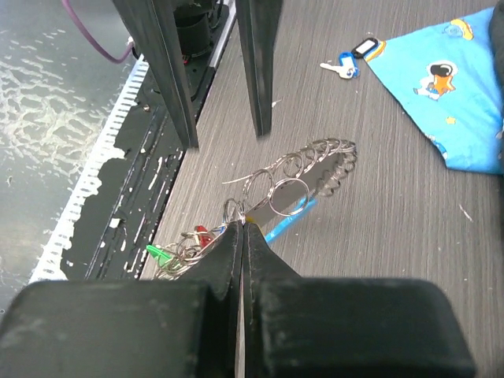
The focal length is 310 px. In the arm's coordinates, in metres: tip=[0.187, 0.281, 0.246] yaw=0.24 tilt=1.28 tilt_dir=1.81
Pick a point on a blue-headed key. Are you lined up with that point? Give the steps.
Blue-headed key: pixel (342, 67)
Going straight down, the gripper lands at: (244, 286)
Gap right in the picture ≈ 0.149 m
Gap up in the picture ≈ 0.324 m
Picture right, in the arm's axes = (cos(yaw), sin(yaw)) = (cos(0.24), sin(0.24)) = (0.971, 0.238)
Picture up, in the arm's axes = (-sin(yaw), cos(yaw)) = (-0.238, 0.971)
Move = gap right × picture right + gap up × picture up = 0.149 × (0.971, 0.238) + 0.324 × (-0.238, 0.971) = (0.068, 0.350) m
Target = tip + move = (0.187, 0.281) + (0.068, 0.350) = (0.255, 0.631) m
Distance to move = √(0.068² + 0.350²) = 0.357 m
Lined up (within 0.02 m)? 0.357 ≥ 0.02, so no
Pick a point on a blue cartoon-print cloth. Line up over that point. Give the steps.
Blue cartoon-print cloth: pixel (442, 87)
Going straight down, the gripper lands at: (244, 286)
Gap right in the picture ≈ 0.286 m
Gap up in the picture ≈ 0.276 m
Picture right, in the arm's axes = (cos(yaw), sin(yaw)) = (cos(0.24), sin(0.24)) = (0.971, 0.238)
Picture up, in the arm's axes = (-sin(yaw), cos(yaw)) = (-0.238, 0.971)
Move = gap right × picture right + gap up × picture up = 0.286 × (0.971, 0.238) + 0.276 × (-0.238, 0.971) = (0.212, 0.336) m
Target = tip + move = (0.187, 0.281) + (0.212, 0.336) = (0.399, 0.617) m
Distance to move = √(0.212² + 0.336²) = 0.397 m
Lined up already (within 0.02 m)? 0.397 ≥ 0.02, so no
